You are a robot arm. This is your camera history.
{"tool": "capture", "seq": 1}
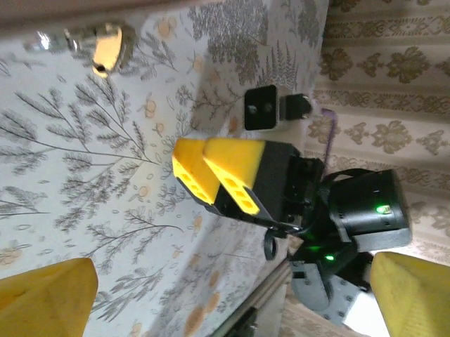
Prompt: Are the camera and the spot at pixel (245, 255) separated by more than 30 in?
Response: No

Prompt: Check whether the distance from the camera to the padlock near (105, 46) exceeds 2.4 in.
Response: Yes

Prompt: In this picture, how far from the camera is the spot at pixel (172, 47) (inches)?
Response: 8.7 in

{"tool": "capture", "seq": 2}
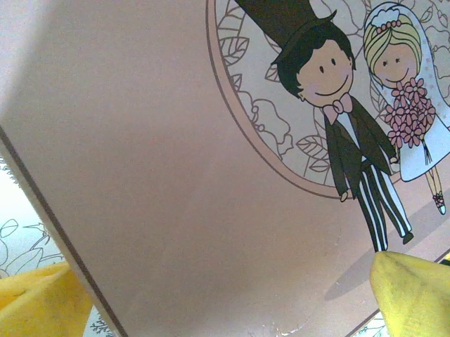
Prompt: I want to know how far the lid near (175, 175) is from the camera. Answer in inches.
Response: 3.1 in

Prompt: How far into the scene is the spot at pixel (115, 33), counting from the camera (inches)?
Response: 2.6 in

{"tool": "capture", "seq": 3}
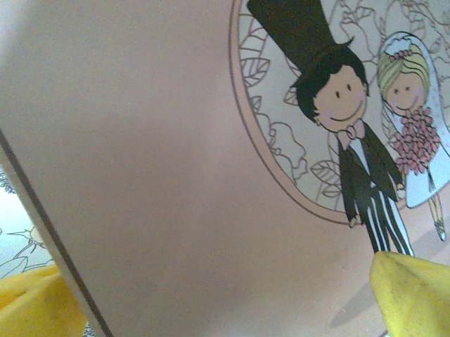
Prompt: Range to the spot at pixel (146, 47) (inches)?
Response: 2.8 in

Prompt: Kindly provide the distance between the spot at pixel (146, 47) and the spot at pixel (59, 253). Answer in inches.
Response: 2.2 in

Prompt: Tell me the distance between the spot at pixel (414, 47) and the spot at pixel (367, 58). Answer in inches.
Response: 1.0 in

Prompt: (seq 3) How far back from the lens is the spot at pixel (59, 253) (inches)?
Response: 2.7 in

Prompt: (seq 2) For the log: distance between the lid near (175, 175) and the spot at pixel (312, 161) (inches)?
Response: 1.8 in

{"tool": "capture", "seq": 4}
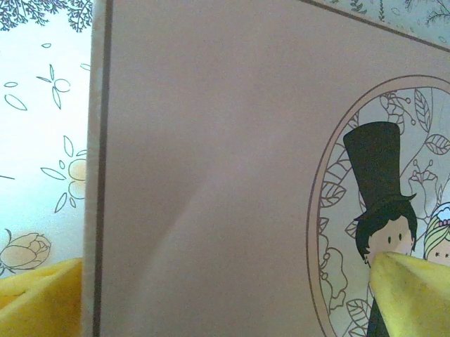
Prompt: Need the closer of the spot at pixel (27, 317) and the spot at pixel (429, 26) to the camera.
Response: The spot at pixel (27, 317)

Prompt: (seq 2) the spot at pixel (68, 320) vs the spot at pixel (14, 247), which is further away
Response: The spot at pixel (14, 247)

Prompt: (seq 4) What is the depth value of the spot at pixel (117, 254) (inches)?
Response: 3.2 in

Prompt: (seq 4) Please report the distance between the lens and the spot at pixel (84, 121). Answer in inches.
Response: 5.3 in

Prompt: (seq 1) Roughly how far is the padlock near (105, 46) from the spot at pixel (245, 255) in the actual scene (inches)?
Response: 14.3 in

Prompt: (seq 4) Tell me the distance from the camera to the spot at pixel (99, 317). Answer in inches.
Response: 3.1 in

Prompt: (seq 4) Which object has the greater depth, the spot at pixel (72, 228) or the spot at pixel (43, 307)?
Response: The spot at pixel (72, 228)

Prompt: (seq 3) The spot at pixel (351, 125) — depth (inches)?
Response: 3.9 in

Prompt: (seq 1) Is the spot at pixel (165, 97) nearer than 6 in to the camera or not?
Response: No

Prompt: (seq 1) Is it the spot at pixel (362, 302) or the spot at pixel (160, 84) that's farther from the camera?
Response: The spot at pixel (362, 302)

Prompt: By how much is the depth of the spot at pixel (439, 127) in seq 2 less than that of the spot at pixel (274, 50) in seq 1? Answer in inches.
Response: 10.4 in

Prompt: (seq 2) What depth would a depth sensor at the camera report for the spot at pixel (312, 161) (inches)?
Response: 3.7 in

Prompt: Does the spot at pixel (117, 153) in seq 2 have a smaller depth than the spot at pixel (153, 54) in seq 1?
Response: Yes

